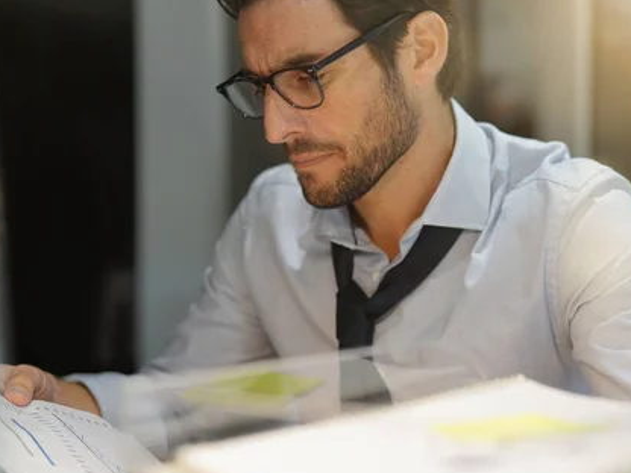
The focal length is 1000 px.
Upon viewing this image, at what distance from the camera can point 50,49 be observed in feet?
3.62

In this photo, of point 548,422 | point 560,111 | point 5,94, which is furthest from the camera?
point 560,111

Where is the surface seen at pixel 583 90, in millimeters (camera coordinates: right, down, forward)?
(331, -181, 1224)

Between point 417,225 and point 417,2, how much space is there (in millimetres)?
255

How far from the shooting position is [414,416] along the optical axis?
710 mm

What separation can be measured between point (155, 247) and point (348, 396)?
36 centimetres

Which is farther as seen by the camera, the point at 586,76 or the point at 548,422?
the point at 586,76

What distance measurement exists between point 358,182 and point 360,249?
96 millimetres

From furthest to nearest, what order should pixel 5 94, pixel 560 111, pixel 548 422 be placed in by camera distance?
1. pixel 560 111
2. pixel 5 94
3. pixel 548 422

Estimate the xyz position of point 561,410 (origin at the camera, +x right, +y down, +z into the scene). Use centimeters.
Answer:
(18, 13, 72)

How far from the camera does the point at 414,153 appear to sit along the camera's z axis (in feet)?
3.87

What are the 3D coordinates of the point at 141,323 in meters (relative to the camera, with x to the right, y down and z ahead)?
(-0.22, 0.11, 1.25)

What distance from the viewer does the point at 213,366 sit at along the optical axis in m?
1.18

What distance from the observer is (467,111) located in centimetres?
120

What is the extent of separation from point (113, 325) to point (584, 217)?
573 millimetres

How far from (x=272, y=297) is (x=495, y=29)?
0.43 m

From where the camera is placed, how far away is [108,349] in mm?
1213

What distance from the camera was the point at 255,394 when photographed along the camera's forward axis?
1.03 m

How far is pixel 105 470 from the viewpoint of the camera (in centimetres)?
92

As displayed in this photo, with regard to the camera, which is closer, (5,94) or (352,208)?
(5,94)

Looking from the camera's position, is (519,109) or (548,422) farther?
(519,109)

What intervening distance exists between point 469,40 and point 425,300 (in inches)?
12.3

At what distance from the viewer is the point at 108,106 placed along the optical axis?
3.87 ft
